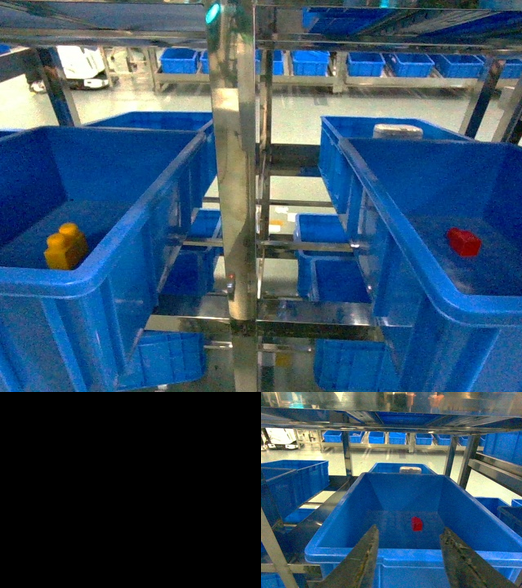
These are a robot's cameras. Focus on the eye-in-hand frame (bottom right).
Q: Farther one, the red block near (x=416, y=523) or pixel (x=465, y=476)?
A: Pixel (x=465, y=476)
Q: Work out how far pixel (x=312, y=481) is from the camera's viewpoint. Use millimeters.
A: About 893 millimeters
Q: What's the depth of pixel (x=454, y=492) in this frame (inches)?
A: About 22.3 inches
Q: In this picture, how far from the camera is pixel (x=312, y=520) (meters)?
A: About 0.596 meters
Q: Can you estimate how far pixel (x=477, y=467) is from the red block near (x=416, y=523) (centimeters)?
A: About 58.3 centimeters
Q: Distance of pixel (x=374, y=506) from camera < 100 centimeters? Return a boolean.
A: True
